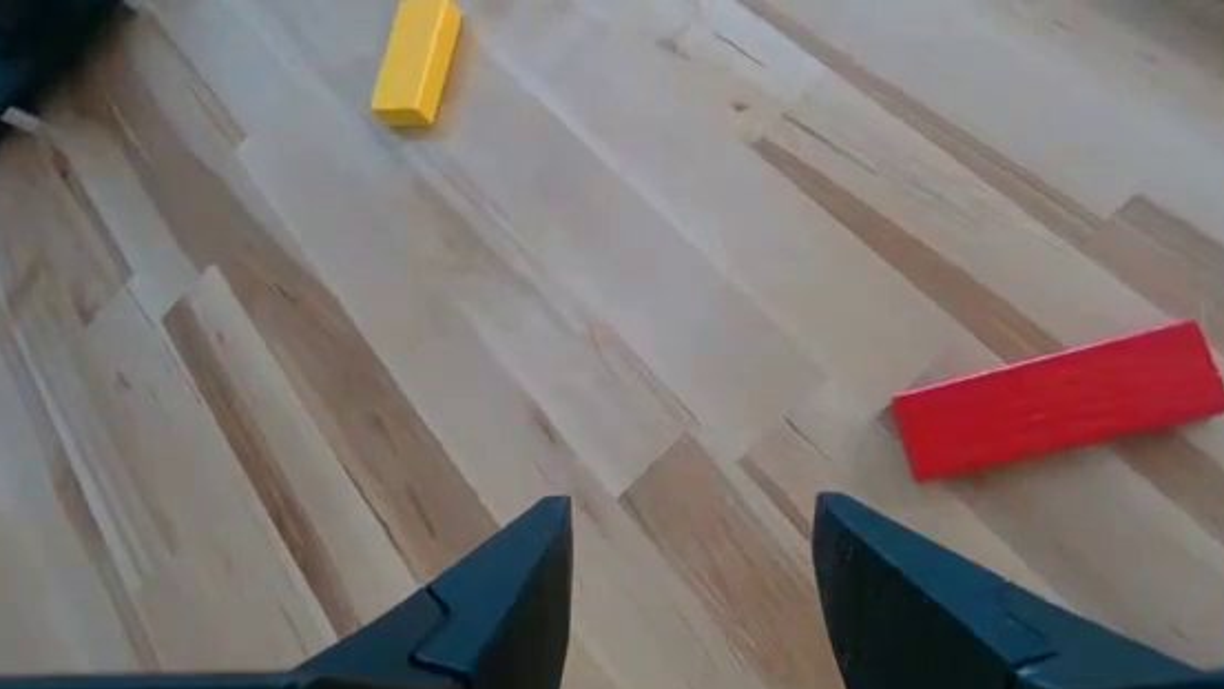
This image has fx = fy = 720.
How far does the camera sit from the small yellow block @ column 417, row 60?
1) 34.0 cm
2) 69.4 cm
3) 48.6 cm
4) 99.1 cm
1
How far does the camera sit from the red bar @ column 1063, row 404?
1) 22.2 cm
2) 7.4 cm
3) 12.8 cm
1
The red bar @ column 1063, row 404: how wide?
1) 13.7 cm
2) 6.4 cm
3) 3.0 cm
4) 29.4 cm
3
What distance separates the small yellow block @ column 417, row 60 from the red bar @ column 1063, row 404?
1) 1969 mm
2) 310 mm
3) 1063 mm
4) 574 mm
2
